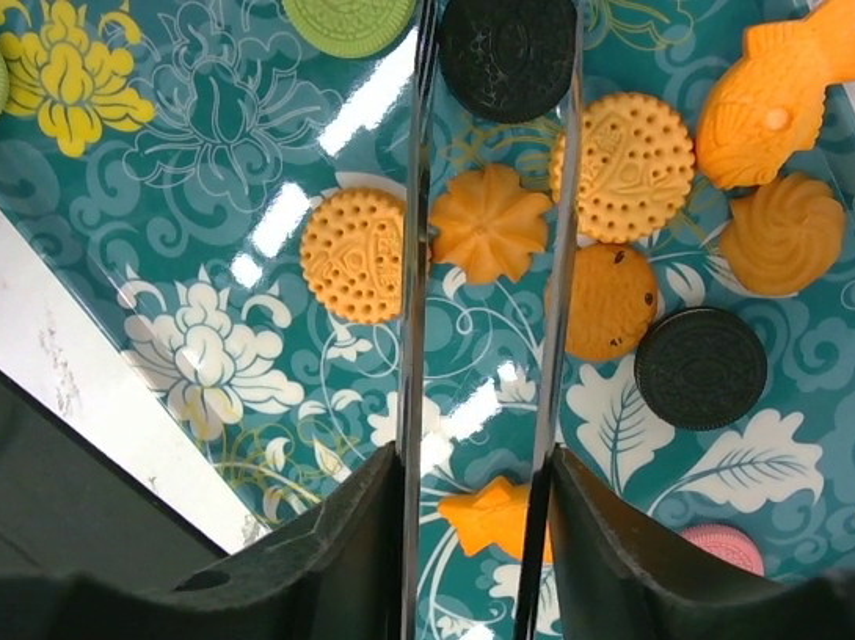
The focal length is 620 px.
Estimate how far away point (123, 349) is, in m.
0.239
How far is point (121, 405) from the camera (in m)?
0.267
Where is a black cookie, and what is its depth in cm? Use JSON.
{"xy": [505, 55], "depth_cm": 19.3}
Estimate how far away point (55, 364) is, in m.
0.263
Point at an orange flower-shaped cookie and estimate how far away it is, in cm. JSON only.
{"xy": [490, 223], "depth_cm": 21.2}
